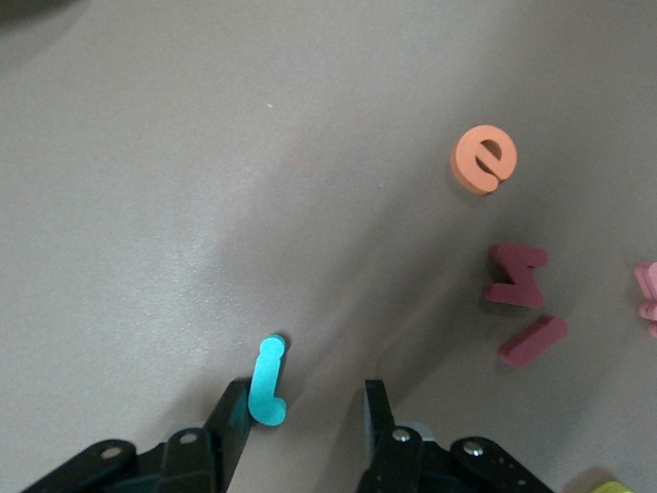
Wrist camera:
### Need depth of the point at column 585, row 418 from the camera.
167 mm

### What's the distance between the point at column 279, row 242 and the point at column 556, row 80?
139 mm

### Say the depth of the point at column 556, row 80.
172 mm

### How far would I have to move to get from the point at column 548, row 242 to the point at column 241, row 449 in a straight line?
150 mm

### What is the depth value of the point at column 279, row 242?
160 mm

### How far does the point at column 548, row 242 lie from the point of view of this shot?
169 mm

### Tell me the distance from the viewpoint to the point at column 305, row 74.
164 mm

